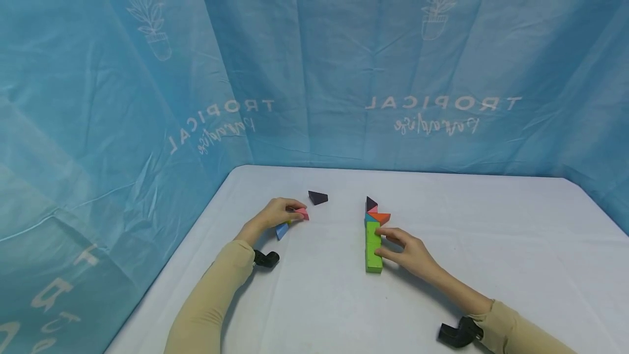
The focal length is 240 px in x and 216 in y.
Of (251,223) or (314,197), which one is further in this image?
(314,197)

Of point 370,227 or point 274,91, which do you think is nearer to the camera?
point 370,227

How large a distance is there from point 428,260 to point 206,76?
2.183 feet

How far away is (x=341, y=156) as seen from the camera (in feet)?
2.527

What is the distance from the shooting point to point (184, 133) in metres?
0.548

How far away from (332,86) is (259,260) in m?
0.496

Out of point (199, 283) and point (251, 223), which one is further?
point (251, 223)

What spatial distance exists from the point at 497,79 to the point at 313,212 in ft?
1.854

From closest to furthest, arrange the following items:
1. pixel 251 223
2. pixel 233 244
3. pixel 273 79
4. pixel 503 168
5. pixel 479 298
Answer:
pixel 479 298, pixel 233 244, pixel 251 223, pixel 273 79, pixel 503 168

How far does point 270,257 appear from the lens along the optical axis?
50.4 centimetres

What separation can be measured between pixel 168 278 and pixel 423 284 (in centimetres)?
52.5

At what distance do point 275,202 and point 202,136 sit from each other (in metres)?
0.286

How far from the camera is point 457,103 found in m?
0.613

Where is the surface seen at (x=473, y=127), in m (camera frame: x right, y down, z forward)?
(0.408, -0.145, 0.636)

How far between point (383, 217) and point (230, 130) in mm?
507

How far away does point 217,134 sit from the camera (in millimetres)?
685

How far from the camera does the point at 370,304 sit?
432 millimetres

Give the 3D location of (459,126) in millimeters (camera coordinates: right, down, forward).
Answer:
(377, -150, 645)

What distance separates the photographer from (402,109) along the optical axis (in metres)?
0.655

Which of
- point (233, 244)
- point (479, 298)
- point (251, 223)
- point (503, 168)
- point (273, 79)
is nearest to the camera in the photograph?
point (479, 298)

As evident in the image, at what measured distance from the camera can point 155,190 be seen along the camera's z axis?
463mm

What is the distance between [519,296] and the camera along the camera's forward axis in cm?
43.4

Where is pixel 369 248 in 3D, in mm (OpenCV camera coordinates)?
(105, 172, 510)
